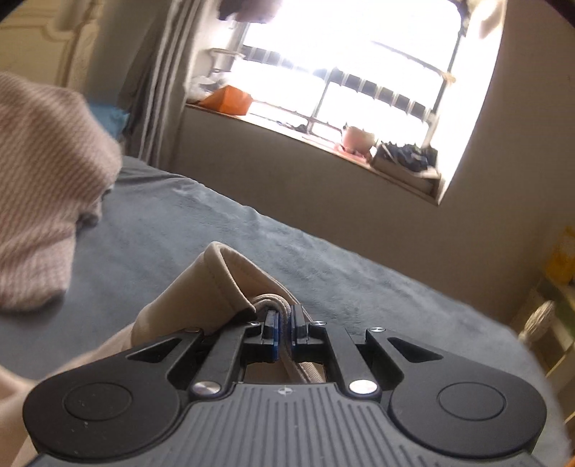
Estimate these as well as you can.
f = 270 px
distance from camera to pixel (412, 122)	153 centimeters
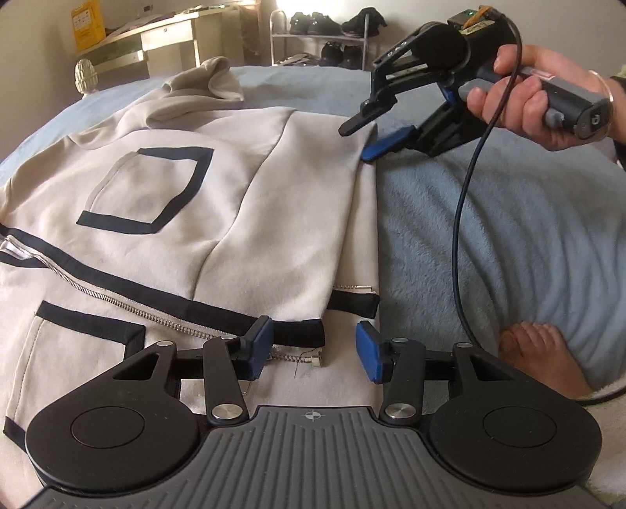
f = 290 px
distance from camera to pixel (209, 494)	4 centimeters
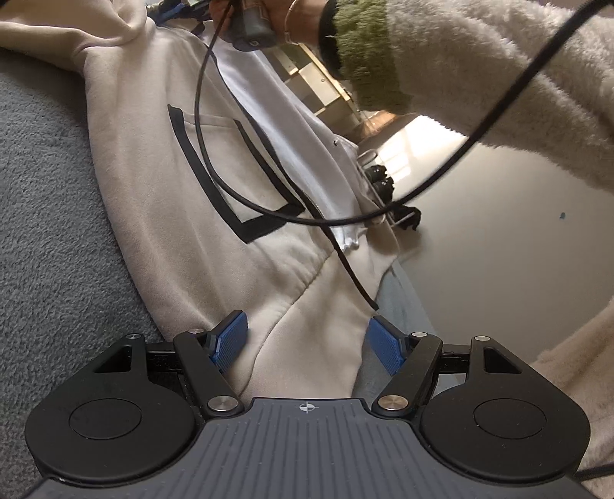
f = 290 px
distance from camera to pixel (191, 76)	23 centimeters
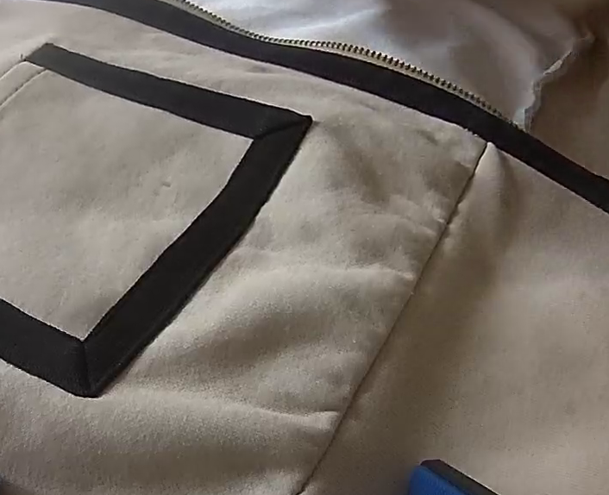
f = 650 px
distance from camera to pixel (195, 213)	18 centimeters
